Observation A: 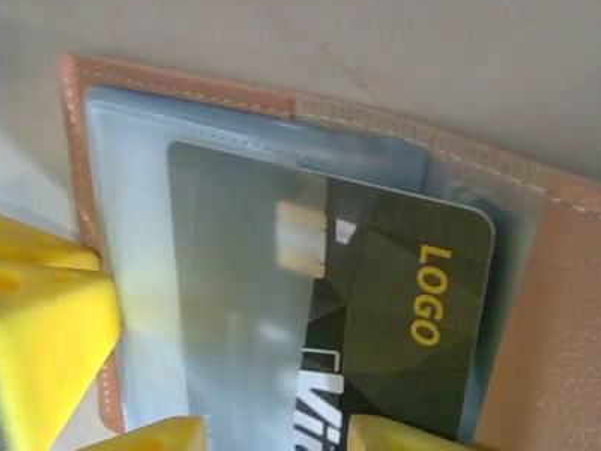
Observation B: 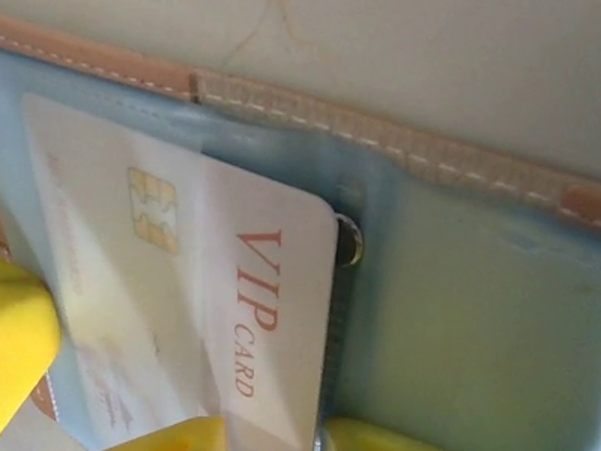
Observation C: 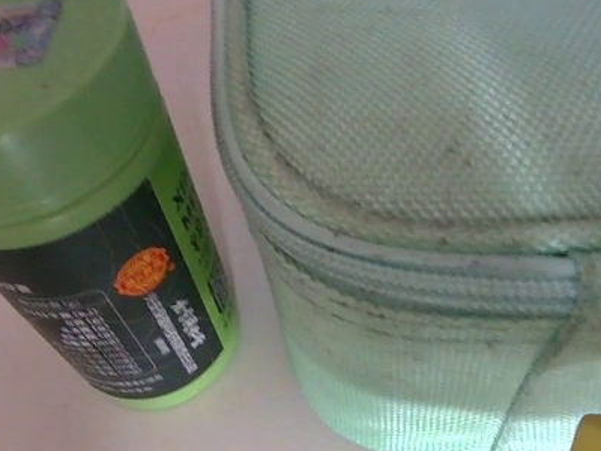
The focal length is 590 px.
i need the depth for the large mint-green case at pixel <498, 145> Estimated at 3.6 inches.
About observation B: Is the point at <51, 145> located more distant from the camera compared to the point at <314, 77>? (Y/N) Y
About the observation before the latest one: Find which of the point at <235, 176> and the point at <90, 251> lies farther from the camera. Farther: the point at <90, 251>
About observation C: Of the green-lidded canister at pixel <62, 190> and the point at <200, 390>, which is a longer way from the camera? the point at <200, 390>
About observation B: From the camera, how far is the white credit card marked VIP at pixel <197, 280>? Maybe 3.5 inches.
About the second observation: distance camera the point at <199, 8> About 2.8 inches.
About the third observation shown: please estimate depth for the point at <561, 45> Its depth is about 4.1 inches.
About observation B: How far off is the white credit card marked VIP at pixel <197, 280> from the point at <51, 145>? About 1.3 inches, straight-line.
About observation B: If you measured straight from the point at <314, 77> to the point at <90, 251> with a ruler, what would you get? About 2.2 inches apart.
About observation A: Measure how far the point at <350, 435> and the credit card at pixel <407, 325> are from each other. Roughly 0.8 inches in a straight line.
